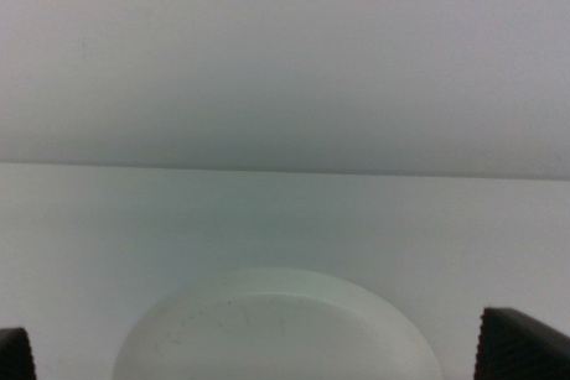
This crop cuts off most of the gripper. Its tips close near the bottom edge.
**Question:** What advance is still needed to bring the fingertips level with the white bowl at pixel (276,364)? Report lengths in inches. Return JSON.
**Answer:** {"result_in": 7.6}

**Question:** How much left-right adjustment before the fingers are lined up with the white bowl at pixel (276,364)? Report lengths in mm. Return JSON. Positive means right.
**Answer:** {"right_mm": 17}

